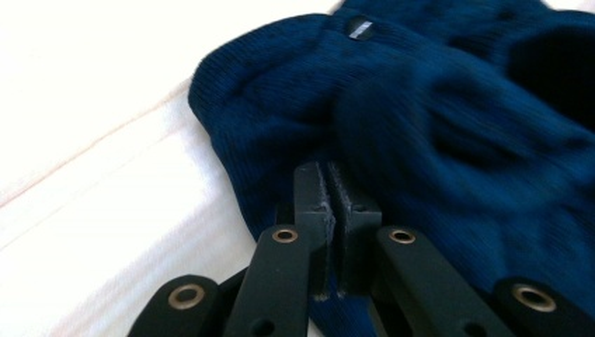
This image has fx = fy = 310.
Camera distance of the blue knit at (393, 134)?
I'd say 7.8 cm.
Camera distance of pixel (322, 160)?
I'd say 10.3 cm.
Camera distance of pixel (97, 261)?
I'd say 11.2 cm.
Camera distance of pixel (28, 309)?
I'd say 10.4 cm.
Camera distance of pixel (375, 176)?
I'd say 8.5 cm.
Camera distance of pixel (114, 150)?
I'd say 12.4 cm.
